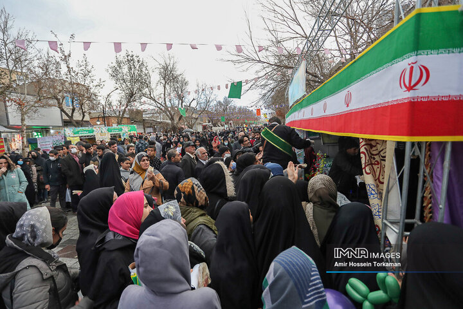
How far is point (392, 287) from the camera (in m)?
1.349
